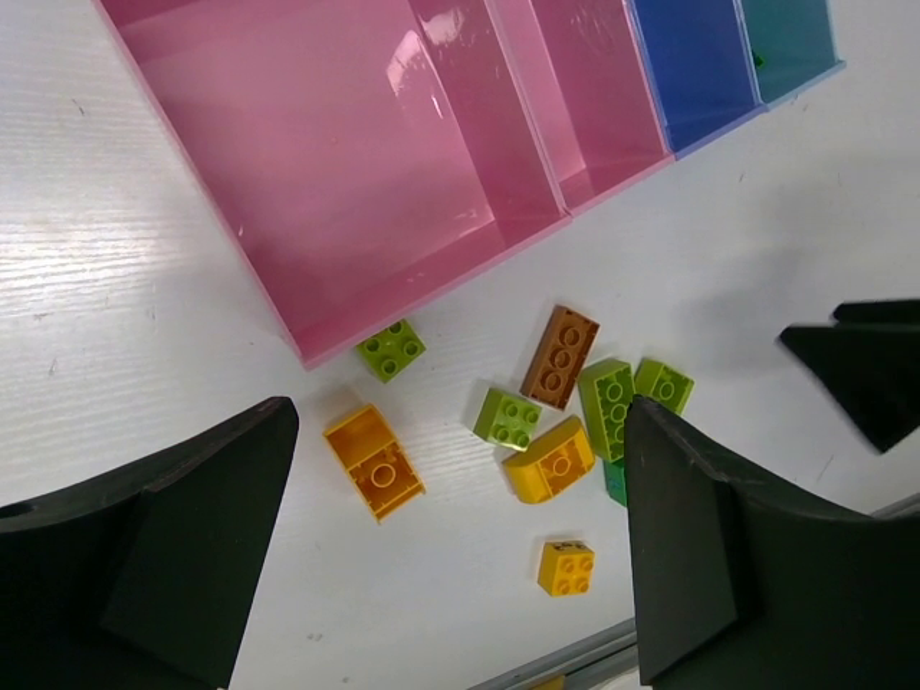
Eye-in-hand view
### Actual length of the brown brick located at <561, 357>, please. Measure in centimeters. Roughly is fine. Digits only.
6

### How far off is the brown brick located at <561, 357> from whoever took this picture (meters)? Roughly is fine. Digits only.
0.38

